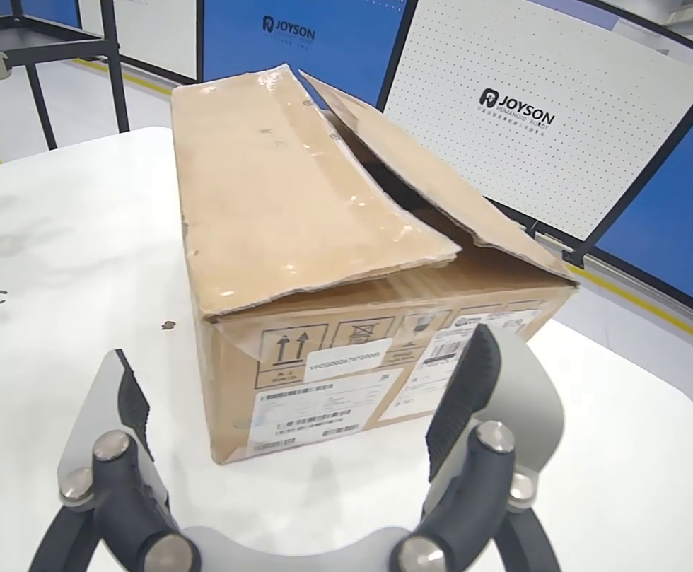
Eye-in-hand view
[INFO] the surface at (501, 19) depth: 184 cm
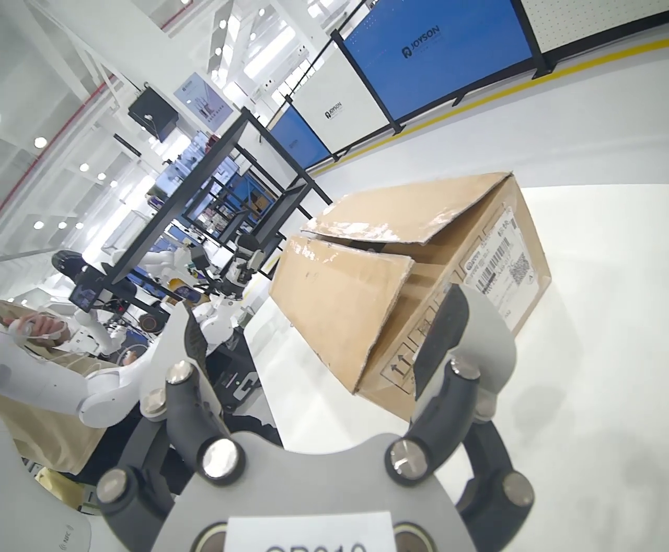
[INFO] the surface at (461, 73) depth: 199 cm
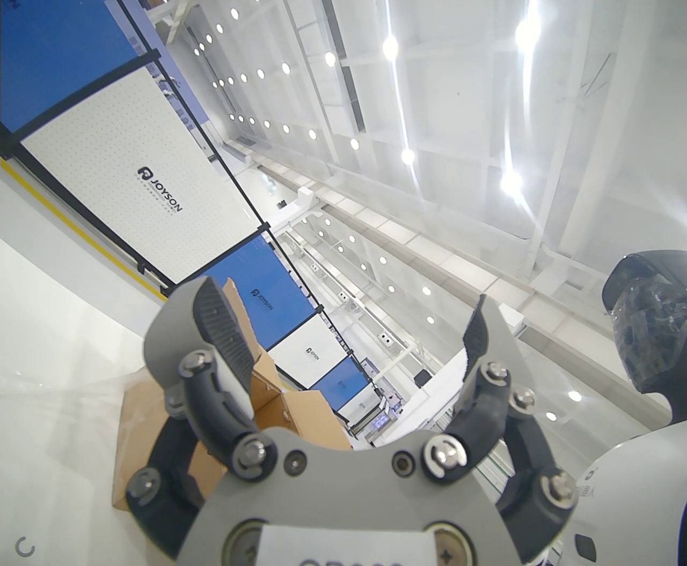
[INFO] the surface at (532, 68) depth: 376 cm
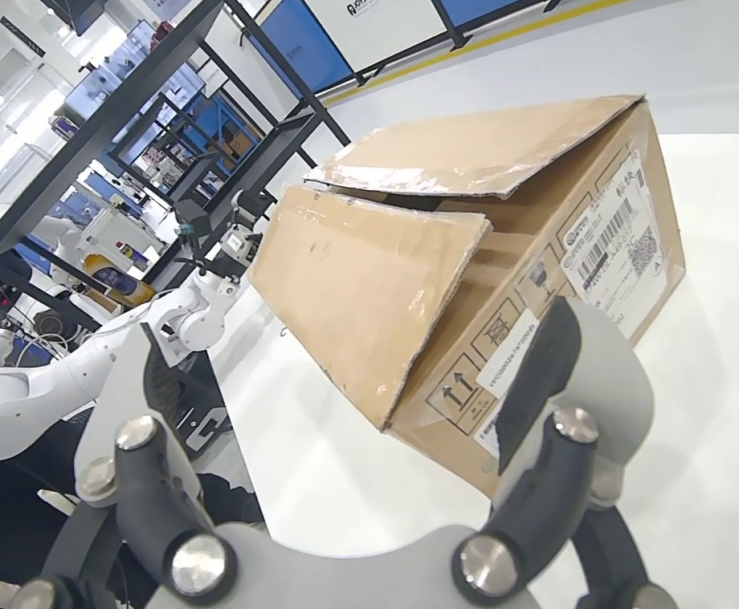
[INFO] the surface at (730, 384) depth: 25 cm
